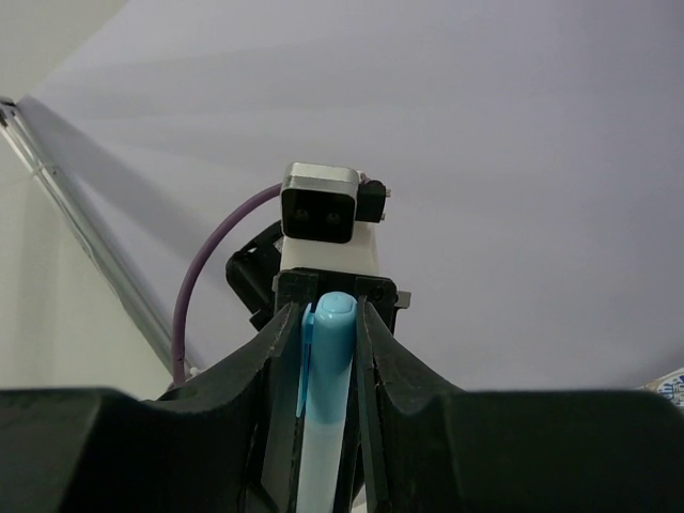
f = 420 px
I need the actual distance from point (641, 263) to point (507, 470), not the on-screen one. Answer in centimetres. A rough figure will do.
Approximately 71 centimetres.
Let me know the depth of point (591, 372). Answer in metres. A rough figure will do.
Approximately 0.65 metres.
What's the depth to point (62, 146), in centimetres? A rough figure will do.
Approximately 68 centimetres.
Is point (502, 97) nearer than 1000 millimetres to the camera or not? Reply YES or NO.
YES.
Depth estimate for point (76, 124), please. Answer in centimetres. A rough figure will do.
Approximately 67 centimetres.
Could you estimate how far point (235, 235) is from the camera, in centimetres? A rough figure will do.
Approximately 66 centimetres.
